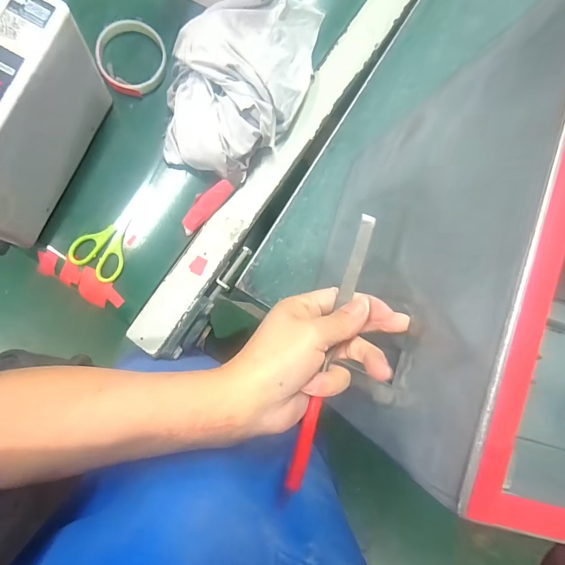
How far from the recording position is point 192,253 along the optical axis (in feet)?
1.466

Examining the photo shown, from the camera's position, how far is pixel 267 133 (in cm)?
43.3

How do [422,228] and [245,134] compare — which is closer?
[422,228]

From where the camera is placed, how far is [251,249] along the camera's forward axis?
0.486 m

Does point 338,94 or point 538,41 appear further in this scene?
point 338,94

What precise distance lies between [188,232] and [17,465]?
12.41 inches

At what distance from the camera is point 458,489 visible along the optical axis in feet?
0.614

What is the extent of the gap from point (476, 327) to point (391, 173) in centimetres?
21.1

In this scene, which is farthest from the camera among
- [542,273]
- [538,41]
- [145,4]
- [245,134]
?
[145,4]

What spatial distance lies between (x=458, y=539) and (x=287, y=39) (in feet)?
4.912

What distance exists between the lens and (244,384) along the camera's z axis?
198 millimetres

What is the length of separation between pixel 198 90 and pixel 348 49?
0.225 meters

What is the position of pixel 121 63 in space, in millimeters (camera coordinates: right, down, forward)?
(-202, -272, 446)

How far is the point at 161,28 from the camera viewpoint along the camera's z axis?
0.470m

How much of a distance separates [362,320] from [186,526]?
5.94 inches

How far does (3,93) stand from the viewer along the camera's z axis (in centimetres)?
28.5

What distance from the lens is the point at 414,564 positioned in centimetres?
131.0

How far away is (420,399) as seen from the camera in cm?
23.3

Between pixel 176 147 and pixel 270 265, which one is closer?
pixel 176 147

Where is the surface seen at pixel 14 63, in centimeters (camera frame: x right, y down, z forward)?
(-22.5, -18.3, 29.0)

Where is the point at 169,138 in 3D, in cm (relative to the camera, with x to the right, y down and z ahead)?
(-13.8, -17.2, 43.2)

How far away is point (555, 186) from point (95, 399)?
0.263 m

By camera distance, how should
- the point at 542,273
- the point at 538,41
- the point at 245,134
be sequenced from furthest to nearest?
1. the point at 245,134
2. the point at 538,41
3. the point at 542,273
